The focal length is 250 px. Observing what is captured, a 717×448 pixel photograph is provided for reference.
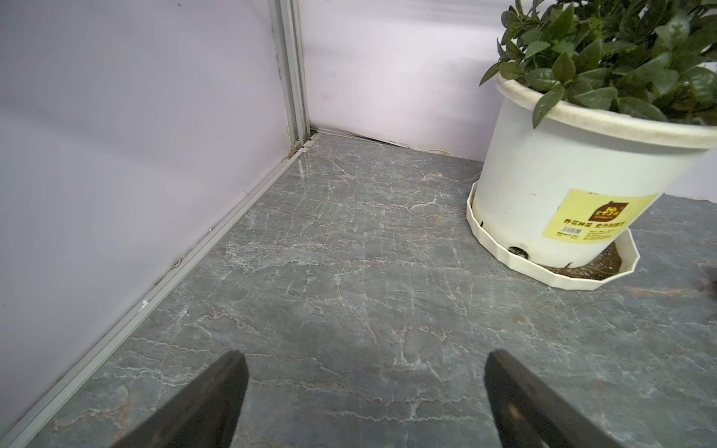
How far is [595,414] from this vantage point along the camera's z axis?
16.8cm

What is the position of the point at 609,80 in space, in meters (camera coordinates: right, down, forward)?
(0.172, -0.092, 0.174)

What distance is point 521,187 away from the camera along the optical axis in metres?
0.224

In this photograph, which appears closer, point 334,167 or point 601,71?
point 601,71

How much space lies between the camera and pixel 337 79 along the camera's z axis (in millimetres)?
431

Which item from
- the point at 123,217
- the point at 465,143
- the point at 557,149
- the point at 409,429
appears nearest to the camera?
the point at 409,429

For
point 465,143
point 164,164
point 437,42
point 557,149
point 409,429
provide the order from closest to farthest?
point 409,429
point 557,149
point 164,164
point 437,42
point 465,143

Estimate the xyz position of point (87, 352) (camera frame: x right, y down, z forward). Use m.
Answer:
(-0.216, 0.097, 0.198)

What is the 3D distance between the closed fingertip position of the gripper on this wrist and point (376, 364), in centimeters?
10.7

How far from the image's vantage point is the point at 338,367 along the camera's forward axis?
186 millimetres

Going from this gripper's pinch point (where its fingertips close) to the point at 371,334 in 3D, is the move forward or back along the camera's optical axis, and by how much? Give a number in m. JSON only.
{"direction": "forward", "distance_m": 0.109}

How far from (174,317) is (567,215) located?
34.0 cm

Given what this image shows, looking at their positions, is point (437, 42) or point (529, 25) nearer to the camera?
point (529, 25)

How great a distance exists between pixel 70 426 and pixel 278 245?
17.5cm

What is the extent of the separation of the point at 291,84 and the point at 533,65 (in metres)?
0.370

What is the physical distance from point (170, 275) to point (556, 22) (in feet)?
1.239

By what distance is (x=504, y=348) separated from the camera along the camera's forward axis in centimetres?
19.9

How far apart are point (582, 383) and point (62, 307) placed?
395 mm

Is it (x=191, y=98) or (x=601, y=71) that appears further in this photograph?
(x=191, y=98)

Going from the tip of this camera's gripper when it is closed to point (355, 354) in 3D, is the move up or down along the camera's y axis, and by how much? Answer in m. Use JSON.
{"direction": "down", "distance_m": 0.045}

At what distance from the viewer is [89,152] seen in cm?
19.9

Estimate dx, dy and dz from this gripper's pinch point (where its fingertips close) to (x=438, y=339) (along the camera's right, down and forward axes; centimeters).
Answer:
(6.2, 3.9, 10.7)

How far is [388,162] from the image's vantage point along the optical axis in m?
0.397

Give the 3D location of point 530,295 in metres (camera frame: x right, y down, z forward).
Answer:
(0.156, 0.065, 0.233)

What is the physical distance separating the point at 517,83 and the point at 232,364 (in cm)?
24.9

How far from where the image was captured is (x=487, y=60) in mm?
345

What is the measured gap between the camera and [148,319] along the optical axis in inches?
8.30
